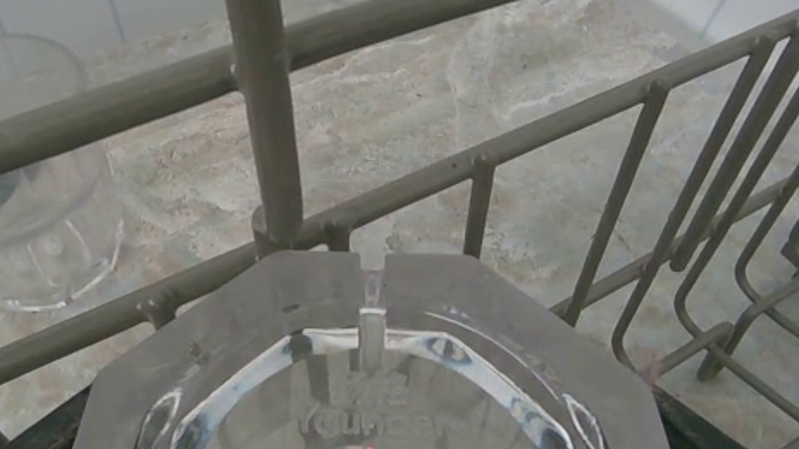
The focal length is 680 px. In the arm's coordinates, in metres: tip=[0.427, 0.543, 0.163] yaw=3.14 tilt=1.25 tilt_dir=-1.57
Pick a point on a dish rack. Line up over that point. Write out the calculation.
Dish rack: pixel (786, 54)
Going straight down, the gripper lands at: (368, 413)
Gap right in the picture ≈ 0.091 m
Gap up in the picture ≈ 0.076 m
Picture right, in the arm's axes = (cos(yaw), sin(yaw)) = (cos(3.14), sin(3.14)) = (-1.000, 0.002)
Picture up, in the arm's axes = (-sin(yaw), cos(yaw)) = (-0.002, -1.000)
Move = gap right × picture right + gap up × picture up = 0.091 × (-1.000, 0.002) + 0.076 × (-0.002, -1.000) = (-0.091, -0.076) m
New position = tip + move = (0.427, 0.543) + (-0.091, -0.076) = (0.336, 0.467) m
Length of the move = √((-0.091)² + (-0.076)²) = 0.119 m
Lined up already (within 0.02 m)? 0.119 ≥ 0.02, so no
